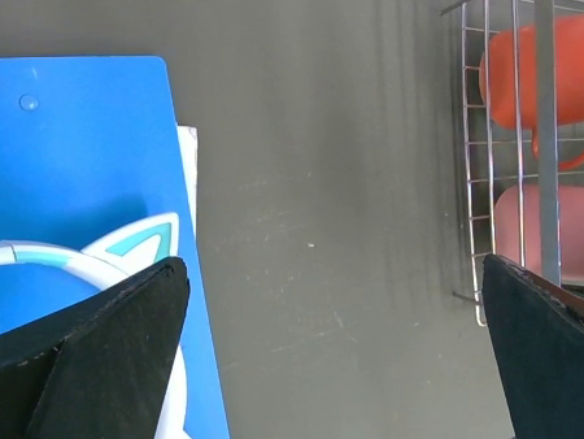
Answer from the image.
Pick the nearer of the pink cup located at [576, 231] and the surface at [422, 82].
Between the pink cup located at [576, 231] and the surface at [422, 82], the one that comes first in depth is the pink cup located at [576, 231].
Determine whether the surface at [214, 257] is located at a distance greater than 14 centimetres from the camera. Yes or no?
Yes
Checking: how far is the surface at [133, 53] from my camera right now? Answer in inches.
Relative to the camera, the surface at [133, 53] sits at a depth of 11.5 inches.
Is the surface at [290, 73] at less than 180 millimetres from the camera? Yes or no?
No
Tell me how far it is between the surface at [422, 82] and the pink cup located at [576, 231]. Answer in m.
The surface at [422, 82] and the pink cup located at [576, 231] sit about 0.161 metres from each other.
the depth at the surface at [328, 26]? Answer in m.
In this image, the depth of the surface at [328, 26] is roughly 0.352 metres.
